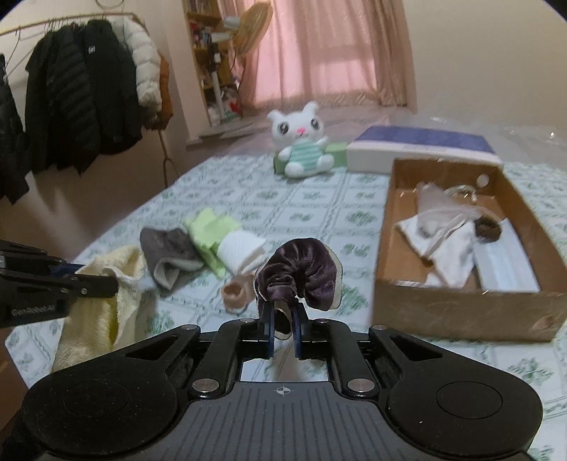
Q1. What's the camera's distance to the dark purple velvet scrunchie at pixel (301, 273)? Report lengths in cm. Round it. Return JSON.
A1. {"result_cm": 15}

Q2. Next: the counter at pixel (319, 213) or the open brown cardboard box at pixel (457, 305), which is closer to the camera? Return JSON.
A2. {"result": "open brown cardboard box"}

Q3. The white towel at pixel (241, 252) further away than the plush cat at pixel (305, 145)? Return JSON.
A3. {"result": false}

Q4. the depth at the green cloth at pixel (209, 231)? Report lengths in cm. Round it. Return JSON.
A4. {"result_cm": 39}

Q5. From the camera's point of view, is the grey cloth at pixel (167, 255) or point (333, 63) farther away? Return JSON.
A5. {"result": "point (333, 63)"}

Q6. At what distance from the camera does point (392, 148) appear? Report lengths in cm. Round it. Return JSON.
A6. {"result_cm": 51}

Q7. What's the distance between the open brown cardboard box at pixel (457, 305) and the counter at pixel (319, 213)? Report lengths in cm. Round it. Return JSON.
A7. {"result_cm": 29}

